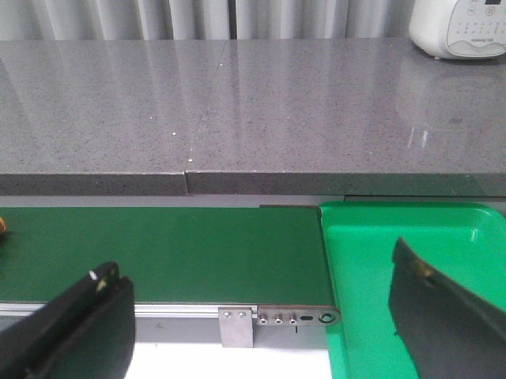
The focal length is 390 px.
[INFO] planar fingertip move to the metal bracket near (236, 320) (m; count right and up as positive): [-0.019, -0.200]
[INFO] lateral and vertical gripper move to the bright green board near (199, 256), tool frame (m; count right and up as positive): [-0.062, -0.162]
